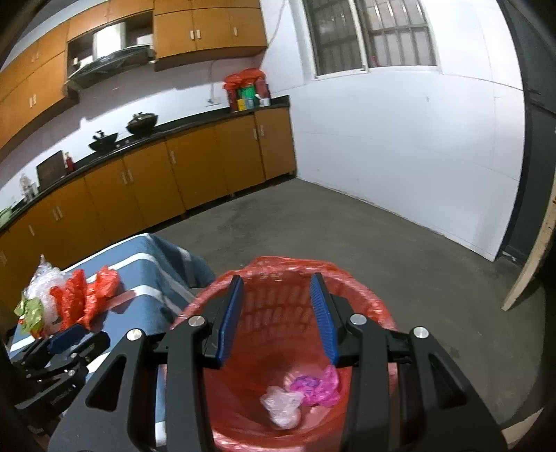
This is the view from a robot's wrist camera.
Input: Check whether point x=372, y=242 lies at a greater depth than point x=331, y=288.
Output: Yes.
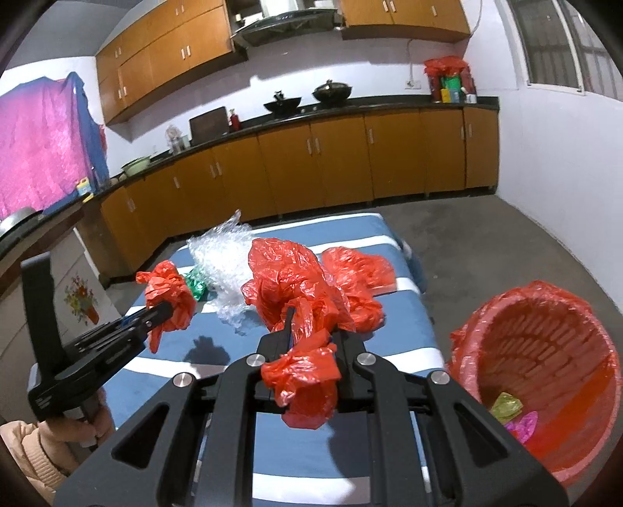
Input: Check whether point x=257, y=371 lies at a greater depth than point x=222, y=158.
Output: No.
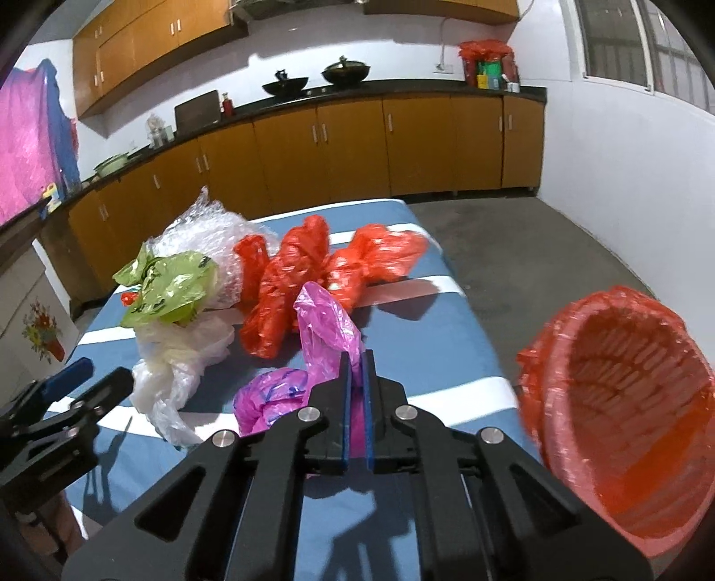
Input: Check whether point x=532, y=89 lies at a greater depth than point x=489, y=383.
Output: Yes.
